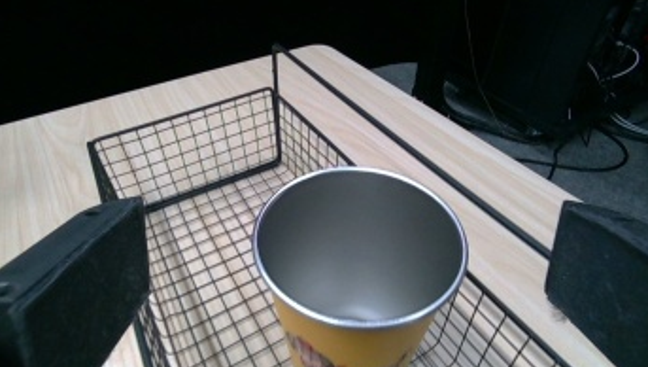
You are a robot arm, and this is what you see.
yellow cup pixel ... (359,284)
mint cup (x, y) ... no mint cup in this image
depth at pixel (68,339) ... 6.1 centimetres
